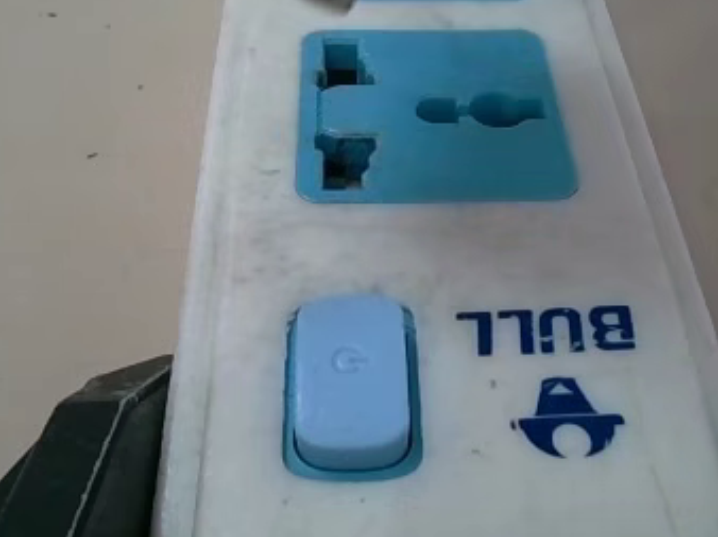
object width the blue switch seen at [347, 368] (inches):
0.4
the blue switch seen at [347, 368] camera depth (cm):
7.8
